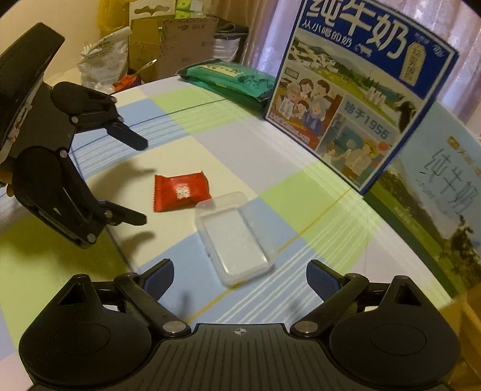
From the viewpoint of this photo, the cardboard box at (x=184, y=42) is 86.8 cm away.
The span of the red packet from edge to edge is 3.5 cm.
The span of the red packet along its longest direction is 6.2 cm.
